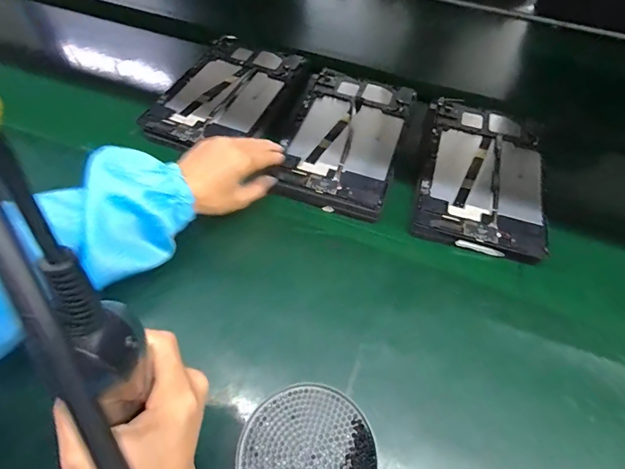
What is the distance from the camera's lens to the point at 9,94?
0.537 m

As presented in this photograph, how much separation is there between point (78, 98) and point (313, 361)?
503 mm

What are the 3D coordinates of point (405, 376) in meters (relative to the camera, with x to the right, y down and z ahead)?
(0.089, 0.136, 0.368)

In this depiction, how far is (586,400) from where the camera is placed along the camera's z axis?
36.3 centimetres

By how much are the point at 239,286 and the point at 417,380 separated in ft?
0.656

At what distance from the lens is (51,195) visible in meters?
0.333

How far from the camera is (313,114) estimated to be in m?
0.538

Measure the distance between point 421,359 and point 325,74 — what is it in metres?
0.426

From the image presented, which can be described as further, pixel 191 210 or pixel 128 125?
pixel 128 125

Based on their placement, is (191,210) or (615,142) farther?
(615,142)

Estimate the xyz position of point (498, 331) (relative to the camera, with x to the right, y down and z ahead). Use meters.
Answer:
(0.191, 0.099, 0.394)

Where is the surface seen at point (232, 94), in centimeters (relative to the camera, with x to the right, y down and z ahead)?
(-11.4, -20.0, 54.9)

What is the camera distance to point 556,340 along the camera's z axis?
387 mm

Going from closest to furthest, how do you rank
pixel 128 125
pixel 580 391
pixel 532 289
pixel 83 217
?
pixel 83 217 < pixel 580 391 < pixel 532 289 < pixel 128 125

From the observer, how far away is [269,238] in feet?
1.398

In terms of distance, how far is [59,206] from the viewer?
328 millimetres

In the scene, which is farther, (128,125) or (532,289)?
(128,125)

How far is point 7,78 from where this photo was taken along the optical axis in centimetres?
54.3

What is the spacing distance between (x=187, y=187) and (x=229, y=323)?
0.142 m

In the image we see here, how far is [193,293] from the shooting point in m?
0.396

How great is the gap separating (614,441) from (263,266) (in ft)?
1.203

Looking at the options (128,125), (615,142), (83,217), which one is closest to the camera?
(83,217)

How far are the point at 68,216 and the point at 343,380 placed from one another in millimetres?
283
